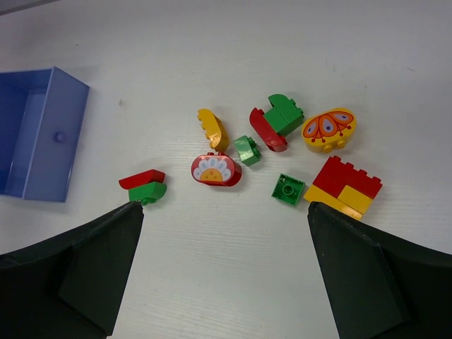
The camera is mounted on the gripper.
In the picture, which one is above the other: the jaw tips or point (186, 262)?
In the picture, the jaw tips are above point (186, 262).
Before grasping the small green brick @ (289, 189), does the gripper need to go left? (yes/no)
no
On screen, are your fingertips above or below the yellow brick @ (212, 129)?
In the camera image, the fingertips are below the yellow brick @ (212, 129).
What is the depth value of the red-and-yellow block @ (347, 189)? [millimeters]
It's 307 mm away.
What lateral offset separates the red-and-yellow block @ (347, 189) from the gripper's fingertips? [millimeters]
136 mm right, more or less.
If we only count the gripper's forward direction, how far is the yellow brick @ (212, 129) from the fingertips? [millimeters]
The yellow brick @ (212, 129) is 207 mm ahead.
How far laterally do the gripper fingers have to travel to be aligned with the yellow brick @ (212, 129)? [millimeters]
Something like 16 mm left.
